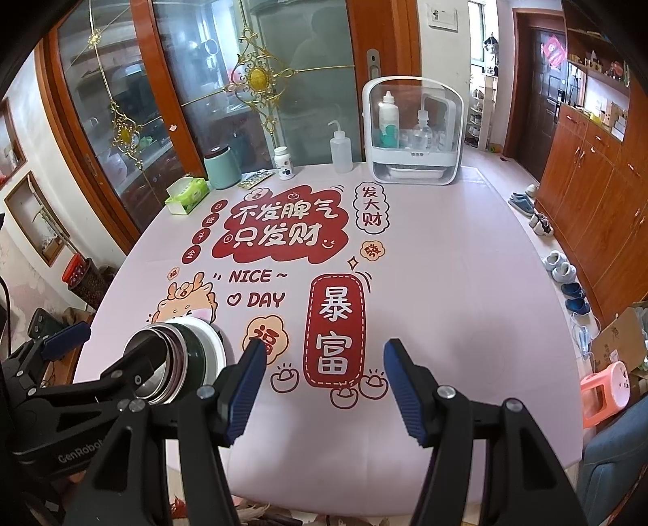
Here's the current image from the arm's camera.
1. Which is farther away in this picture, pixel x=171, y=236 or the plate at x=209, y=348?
Pixel x=171, y=236
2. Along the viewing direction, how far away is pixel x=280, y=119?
68.6 centimetres
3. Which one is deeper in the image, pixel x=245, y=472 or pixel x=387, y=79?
Pixel x=387, y=79
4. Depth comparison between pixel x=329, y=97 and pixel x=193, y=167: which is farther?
Pixel x=193, y=167
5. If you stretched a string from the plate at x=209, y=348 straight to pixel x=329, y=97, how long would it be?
75.1 centimetres
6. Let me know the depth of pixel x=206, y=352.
36.4 centimetres
